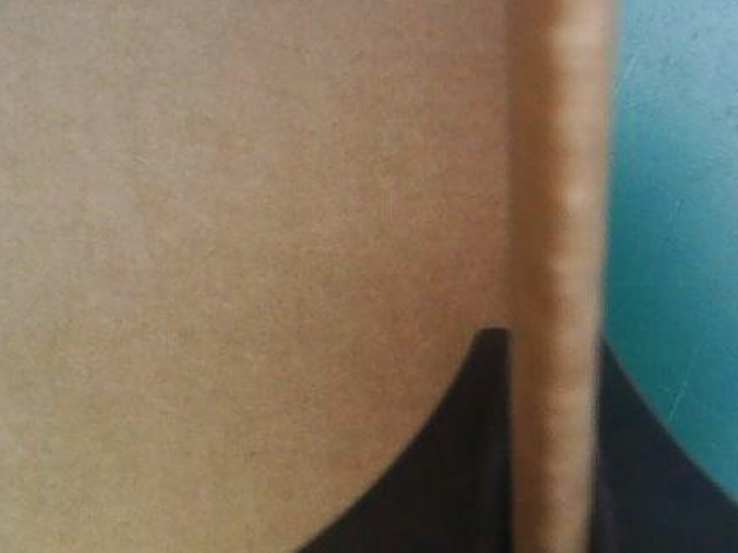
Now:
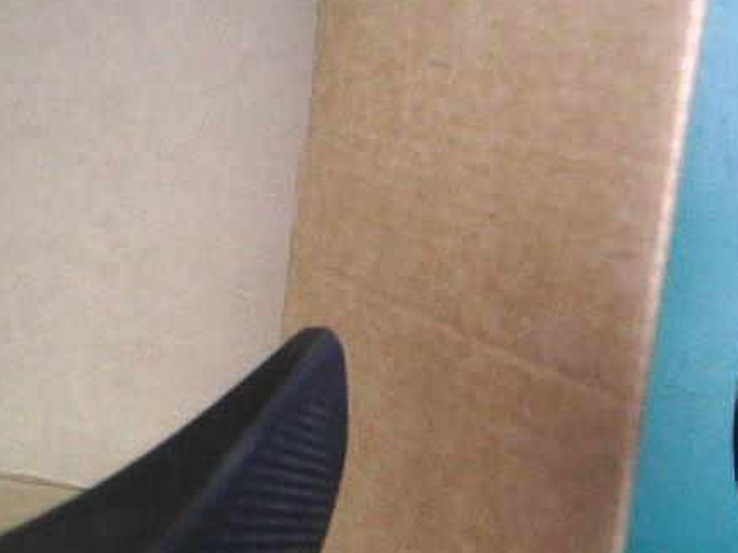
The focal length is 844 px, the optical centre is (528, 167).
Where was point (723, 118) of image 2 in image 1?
[653, 158]
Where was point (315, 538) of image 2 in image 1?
on the gripper
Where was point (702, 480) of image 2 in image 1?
hidden
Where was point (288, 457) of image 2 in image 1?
on the gripper
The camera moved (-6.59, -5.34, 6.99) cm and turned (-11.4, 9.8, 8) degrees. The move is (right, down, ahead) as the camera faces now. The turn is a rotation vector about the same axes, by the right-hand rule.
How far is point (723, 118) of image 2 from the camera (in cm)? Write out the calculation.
In image 1: (653, 158)
Lens distortion: small
Without the rotation = (653, 158) rotated by (11.4, -9.8, -8) degrees = (495, -19)
Shift in x = 495 - 723 = -228 px
Pixels from centre = 495 - 528 = -33 px
Depth = (focal length · move right - pixels from centre · move ahead) / shift = (844 · (-6.59) - (-33) · 6.99) / (-228) = (-5561.96 - (-230.67)) / (-228) = -5331.29 / (-228) = 23.4 cm
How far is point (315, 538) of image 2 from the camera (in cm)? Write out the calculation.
In image 1: it moves with the camera, so can't triangulate
Depth ≈ 10.9 cm
